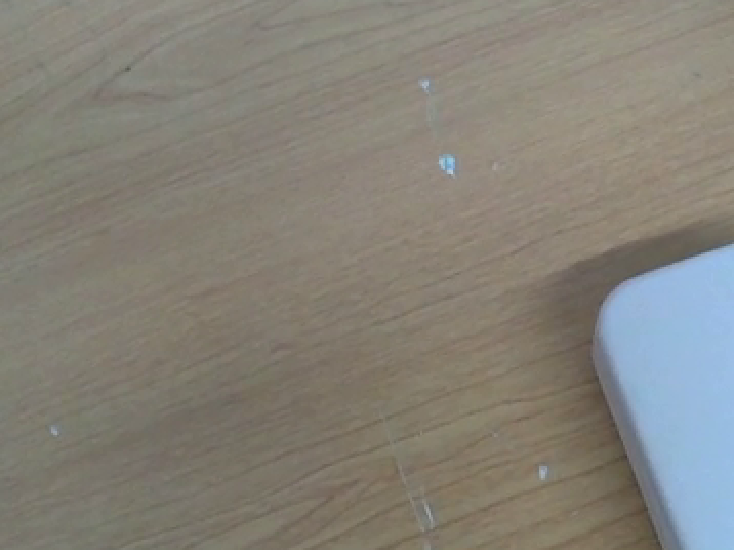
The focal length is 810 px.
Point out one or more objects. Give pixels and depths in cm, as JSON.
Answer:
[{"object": "counter", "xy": [162, 237], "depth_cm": 29.1}]

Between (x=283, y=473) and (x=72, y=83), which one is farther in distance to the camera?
(x=72, y=83)

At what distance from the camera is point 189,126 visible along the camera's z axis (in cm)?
30.7

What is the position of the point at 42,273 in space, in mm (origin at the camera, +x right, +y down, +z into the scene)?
(-118, 0, 297)

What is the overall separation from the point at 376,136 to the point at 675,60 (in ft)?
0.34

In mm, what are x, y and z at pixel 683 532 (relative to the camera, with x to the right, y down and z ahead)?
(76, 62, 186)

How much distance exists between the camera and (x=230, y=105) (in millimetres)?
306

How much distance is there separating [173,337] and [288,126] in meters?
0.09

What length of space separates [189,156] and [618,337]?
172mm

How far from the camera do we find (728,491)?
18.6 centimetres

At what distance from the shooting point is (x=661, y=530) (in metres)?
0.20

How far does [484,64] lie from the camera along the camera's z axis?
287 millimetres

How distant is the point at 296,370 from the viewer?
259mm

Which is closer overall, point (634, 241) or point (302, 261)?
point (634, 241)

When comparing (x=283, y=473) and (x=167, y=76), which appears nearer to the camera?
(x=283, y=473)

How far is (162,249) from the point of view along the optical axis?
289mm

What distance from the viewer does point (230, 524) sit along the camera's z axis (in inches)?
9.60

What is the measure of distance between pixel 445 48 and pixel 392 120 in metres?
0.03
